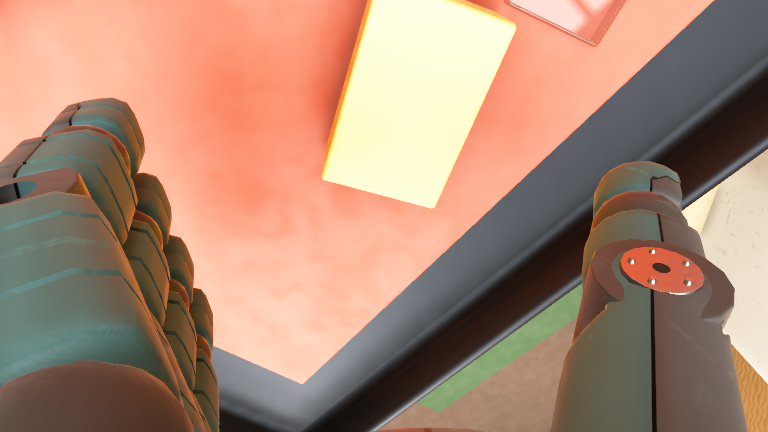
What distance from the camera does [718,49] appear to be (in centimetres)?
22.4

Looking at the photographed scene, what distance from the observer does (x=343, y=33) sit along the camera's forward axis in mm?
204

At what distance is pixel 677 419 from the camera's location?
7.7 centimetres

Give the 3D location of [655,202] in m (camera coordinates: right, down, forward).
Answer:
(0.087, -0.004, 0.141)

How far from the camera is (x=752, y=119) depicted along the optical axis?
0.22 m

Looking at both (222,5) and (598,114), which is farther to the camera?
(598,114)

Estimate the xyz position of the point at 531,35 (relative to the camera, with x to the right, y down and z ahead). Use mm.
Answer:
(70, -85, 209)

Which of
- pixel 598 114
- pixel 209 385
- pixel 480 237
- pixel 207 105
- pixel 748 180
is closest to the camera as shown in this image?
pixel 209 385

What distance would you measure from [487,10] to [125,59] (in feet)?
0.55

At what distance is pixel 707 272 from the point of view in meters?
0.11

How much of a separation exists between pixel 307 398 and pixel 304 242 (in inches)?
6.47

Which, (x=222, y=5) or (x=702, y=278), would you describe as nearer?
(x=702, y=278)

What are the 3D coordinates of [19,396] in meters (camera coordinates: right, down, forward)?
(-0.038, 0.019, 0.046)

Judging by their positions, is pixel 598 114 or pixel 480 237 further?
pixel 480 237

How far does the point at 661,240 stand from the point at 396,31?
11.8cm

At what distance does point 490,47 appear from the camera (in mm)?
178

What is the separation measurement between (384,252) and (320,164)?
70 mm

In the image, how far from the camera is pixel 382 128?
0.638 feet

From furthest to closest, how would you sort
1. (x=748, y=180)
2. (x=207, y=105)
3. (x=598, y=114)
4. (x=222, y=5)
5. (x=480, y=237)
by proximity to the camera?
1. (x=748, y=180)
2. (x=480, y=237)
3. (x=598, y=114)
4. (x=207, y=105)
5. (x=222, y=5)

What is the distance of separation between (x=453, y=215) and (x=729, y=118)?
0.15 m

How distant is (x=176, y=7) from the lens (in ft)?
0.64

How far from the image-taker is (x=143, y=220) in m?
0.14

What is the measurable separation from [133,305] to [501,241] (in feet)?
0.82
